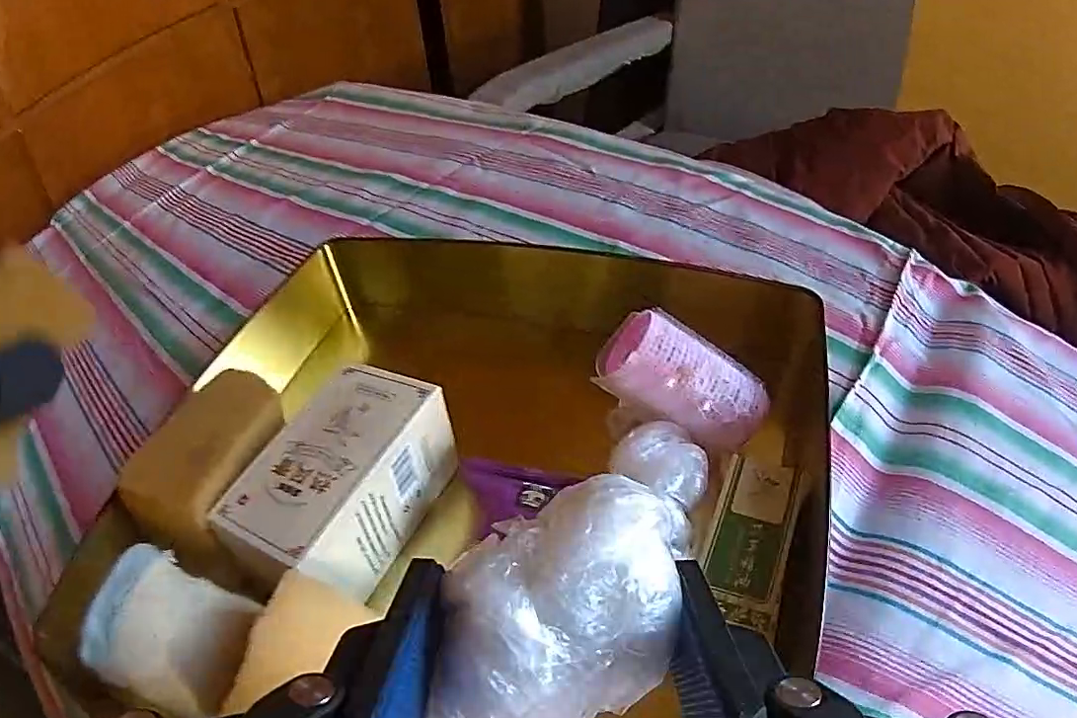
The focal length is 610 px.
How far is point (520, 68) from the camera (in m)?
0.692
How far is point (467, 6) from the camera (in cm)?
103.6
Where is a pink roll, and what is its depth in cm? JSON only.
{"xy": [654, 362], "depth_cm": 22.2}
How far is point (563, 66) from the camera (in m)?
0.693
